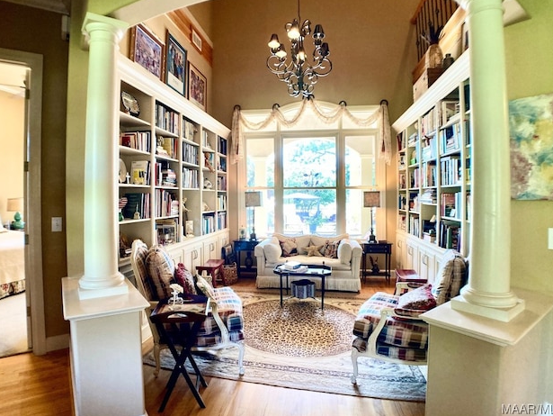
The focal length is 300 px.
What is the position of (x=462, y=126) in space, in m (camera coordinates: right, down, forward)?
(1.73, -0.76, 2.79)

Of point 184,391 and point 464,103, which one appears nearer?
point 184,391

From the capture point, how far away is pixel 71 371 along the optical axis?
238 centimetres

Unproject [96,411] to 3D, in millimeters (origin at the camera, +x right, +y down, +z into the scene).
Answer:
(-994, 1121, 1691)

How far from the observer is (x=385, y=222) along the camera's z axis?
5.48m

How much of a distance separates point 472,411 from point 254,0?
650 centimetres

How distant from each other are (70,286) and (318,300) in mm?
2917

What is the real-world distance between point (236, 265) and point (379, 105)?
3769mm

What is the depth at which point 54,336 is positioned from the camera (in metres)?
2.77

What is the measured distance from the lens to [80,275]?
234 centimetres

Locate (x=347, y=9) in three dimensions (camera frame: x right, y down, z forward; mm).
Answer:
(1280, -3567, 5400)

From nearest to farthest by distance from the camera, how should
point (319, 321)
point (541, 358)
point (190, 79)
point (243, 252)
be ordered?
point (541, 358) → point (319, 321) → point (190, 79) → point (243, 252)

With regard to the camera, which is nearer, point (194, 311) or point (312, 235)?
point (194, 311)

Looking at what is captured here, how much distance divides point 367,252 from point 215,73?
4.37m

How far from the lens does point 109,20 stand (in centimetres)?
189

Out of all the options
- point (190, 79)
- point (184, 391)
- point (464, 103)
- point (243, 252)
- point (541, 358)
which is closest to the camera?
point (541, 358)

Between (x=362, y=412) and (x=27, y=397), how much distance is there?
2.34 metres

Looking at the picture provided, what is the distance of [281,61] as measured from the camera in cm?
336

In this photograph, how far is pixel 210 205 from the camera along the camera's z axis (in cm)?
519

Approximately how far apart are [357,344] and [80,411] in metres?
1.80

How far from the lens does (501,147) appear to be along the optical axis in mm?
1498

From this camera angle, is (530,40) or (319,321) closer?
(530,40)

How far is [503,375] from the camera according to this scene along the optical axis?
1.41 m
